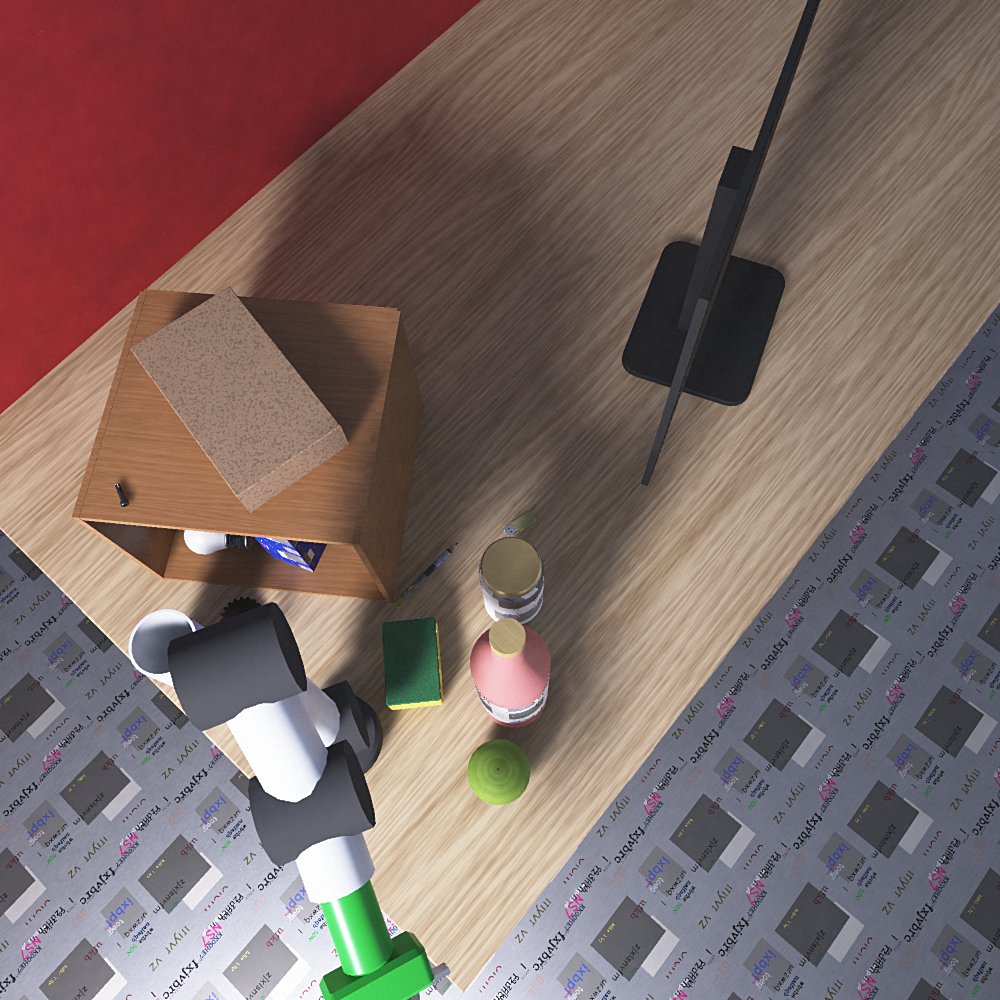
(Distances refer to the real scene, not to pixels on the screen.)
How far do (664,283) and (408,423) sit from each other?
0.41 meters

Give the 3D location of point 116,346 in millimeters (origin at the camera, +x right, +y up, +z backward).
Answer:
(-516, 207, -1178)

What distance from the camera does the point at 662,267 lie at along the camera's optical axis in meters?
1.18

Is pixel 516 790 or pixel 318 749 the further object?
pixel 516 790

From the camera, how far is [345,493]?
0.85m

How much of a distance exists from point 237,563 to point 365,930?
1.632 ft

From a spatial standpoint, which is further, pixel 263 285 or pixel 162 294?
pixel 263 285

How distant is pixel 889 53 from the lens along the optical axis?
1321 millimetres

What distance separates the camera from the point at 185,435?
2.893ft

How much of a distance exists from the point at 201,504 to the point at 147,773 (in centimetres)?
103.9

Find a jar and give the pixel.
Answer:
(512, 579)

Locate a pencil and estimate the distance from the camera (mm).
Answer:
(424, 575), 1040 mm

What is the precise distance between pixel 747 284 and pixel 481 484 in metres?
0.45

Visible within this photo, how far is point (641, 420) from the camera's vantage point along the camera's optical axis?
1113 millimetres

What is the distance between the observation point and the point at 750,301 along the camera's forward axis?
1.16 m

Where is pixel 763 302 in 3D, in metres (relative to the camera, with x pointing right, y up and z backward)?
(0.349, 0.262, -1.158)

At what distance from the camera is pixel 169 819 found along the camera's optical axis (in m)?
1.64

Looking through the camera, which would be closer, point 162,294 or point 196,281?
point 162,294

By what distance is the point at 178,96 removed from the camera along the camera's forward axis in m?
1.05
